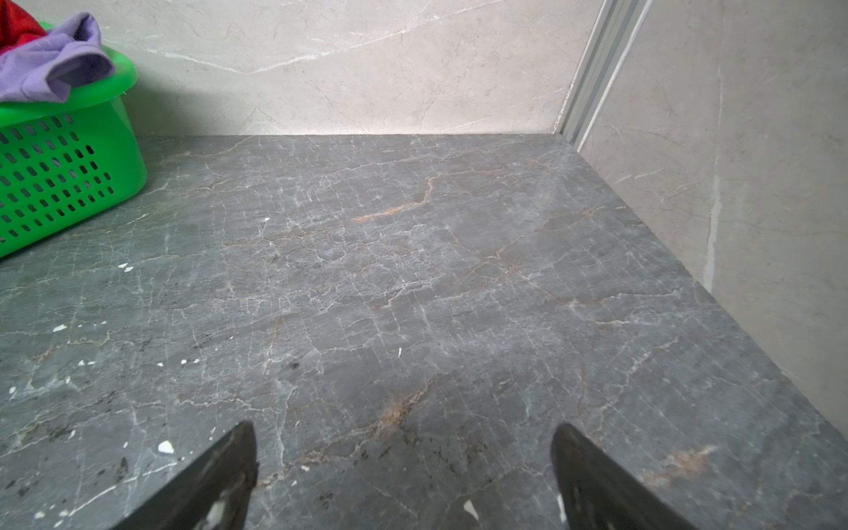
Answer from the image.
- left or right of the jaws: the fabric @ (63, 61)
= left
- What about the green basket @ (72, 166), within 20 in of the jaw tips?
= Yep
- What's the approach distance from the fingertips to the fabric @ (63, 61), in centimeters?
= 17.1
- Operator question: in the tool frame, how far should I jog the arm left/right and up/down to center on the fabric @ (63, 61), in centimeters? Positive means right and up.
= -22.3, 11.2
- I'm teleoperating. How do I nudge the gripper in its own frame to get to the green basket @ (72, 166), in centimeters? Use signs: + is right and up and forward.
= -26.5, 4.7, 18.7
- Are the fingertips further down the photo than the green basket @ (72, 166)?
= Yep
